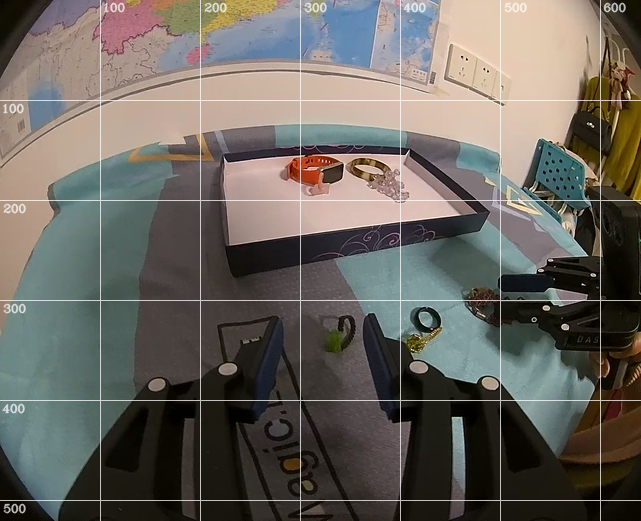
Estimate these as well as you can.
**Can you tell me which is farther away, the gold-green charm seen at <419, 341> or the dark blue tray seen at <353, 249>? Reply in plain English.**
The dark blue tray.

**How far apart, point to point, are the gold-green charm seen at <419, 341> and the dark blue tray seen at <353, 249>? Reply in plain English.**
It's about 9.4 centimetres.

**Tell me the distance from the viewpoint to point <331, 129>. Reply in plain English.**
Depth: 37.6 centimetres.

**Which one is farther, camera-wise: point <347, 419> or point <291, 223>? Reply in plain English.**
That would be point <291, 223>.

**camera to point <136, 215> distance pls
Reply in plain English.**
That's 22.6 centimetres.

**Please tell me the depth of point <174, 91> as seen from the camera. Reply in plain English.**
25.3 centimetres.

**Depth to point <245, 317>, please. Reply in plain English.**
I'd say 16.1 centimetres.

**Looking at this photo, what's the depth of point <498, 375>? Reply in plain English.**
13.8 centimetres from the camera.

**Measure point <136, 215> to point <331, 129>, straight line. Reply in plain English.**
Roughly 32.5 centimetres.

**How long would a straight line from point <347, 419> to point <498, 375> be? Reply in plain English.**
roughly 12.4 centimetres

